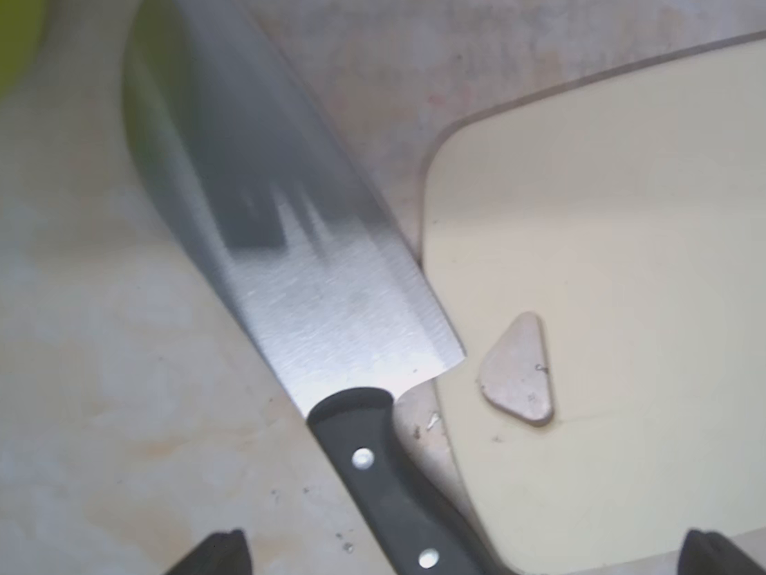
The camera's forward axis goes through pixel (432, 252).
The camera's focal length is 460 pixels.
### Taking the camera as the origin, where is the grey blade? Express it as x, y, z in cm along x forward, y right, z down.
(15.6, -5.9, -2.0)

